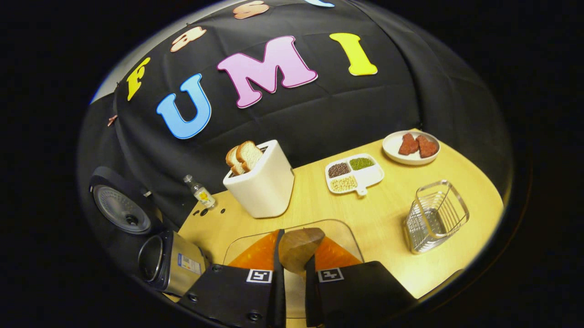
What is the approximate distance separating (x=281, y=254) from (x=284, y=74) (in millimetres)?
623

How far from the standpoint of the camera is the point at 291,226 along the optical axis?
0.334 metres

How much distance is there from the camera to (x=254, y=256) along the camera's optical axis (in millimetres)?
84

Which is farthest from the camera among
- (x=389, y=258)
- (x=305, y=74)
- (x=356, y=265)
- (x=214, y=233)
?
(x=305, y=74)

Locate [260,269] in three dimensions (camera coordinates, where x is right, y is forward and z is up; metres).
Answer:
(-0.020, 0.066, -0.070)

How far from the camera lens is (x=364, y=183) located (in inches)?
13.57

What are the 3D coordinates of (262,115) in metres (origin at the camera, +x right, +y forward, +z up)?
(-0.125, 0.552, 0.241)

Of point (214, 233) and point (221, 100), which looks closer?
point (214, 233)

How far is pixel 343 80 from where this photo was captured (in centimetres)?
49.7

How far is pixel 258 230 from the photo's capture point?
14.17 inches

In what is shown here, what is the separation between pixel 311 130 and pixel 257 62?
1.361ft

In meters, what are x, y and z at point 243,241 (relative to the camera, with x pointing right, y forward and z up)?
(-0.135, 0.334, -0.230)

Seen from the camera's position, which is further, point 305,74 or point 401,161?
point 305,74

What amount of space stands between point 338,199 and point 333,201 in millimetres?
15

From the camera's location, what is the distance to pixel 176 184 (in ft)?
2.062

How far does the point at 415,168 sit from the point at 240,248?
54.1cm

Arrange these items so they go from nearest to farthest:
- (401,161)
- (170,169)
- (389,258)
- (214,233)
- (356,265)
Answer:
(356,265) < (389,258) < (401,161) < (214,233) < (170,169)

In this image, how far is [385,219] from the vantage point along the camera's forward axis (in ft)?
0.787

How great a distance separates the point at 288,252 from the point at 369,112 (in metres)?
0.705

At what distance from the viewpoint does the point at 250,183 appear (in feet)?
1.034

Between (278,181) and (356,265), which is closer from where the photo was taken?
(356,265)

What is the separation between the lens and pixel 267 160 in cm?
35.4

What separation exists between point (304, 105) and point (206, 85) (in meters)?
0.452
